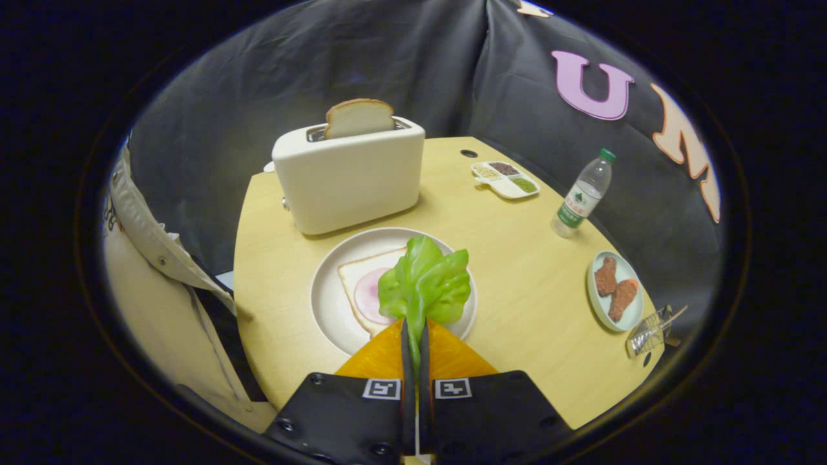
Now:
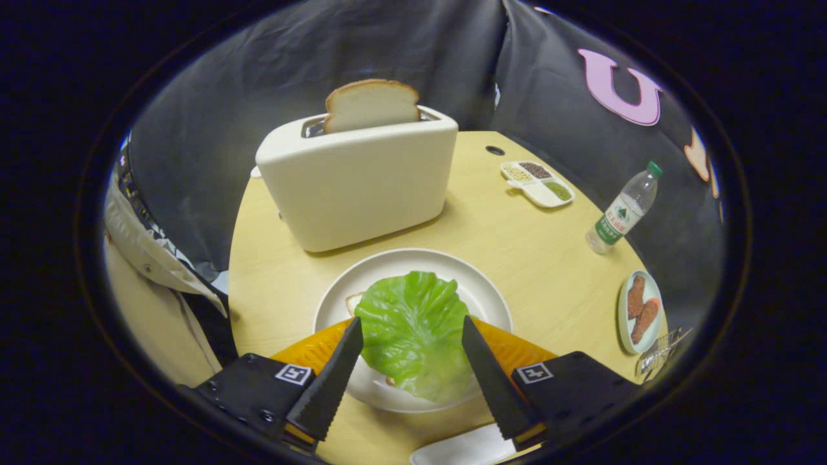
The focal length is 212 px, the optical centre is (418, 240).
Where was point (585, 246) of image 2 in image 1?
[549, 230]
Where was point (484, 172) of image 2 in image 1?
[456, 171]
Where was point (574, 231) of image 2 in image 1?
[539, 218]
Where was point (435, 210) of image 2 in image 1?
[410, 200]
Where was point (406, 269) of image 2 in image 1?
[389, 244]
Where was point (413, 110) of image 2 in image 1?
[390, 121]
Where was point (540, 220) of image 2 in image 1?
[506, 209]
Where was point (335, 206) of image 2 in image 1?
[331, 195]
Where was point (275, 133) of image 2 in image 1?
[283, 138]
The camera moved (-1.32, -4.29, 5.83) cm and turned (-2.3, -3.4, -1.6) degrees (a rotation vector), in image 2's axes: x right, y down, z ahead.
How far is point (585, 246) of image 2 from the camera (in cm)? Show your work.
Same point in image 1: (549, 230)
Lens distortion: too large to triangulate
Depth ~ 30.9 cm
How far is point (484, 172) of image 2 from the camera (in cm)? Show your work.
Same point in image 1: (456, 171)
Lens distortion: too large to triangulate
Depth ~ 41.8 cm
